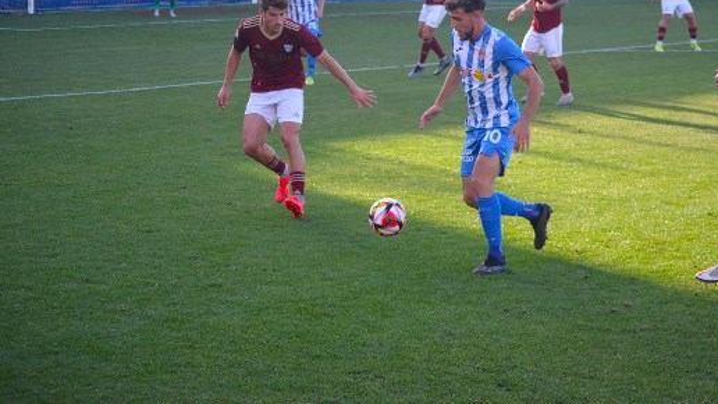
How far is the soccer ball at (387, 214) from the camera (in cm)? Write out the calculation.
Endpoints: (387, 197), (387, 235)
Real span ≈ 28.2 cm
Span in the image = 235 - 197 = 38 px
Focal length ≈ 1180 px
Depth = focal length · real span / span in the image = 1180 · 28.2 / 38 = 875.7 cm
